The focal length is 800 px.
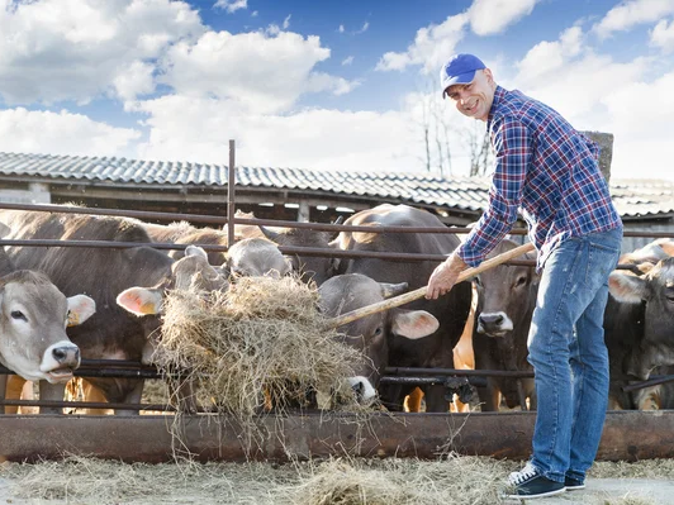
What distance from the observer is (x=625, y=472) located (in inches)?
173

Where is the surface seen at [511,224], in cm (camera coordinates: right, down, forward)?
(85, -14, 391)

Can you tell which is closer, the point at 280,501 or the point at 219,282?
the point at 280,501

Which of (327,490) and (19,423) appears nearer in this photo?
(327,490)

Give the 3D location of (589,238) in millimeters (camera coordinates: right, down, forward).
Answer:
(1211, -67, 3828)

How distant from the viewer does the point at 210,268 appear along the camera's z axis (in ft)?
15.6

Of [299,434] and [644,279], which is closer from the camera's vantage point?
[299,434]

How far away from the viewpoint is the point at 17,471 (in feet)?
13.2

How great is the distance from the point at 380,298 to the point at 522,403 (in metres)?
1.83

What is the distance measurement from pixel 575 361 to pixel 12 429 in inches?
116

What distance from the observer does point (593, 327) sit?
407 cm

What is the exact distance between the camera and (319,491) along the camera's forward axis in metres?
3.45

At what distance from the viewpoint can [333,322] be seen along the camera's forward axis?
4.37 meters

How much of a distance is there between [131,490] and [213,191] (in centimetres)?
940

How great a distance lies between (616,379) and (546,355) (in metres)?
2.63

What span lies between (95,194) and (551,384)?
10.3 metres

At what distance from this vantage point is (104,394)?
622 cm

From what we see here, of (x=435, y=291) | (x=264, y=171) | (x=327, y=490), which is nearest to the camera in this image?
(x=327, y=490)

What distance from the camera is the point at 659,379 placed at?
569cm

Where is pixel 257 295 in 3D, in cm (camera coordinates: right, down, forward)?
(-42, 23, 422)

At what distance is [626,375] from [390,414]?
253 cm

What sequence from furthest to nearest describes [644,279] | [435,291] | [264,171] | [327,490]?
[264,171], [644,279], [435,291], [327,490]

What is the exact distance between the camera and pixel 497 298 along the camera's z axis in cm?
582
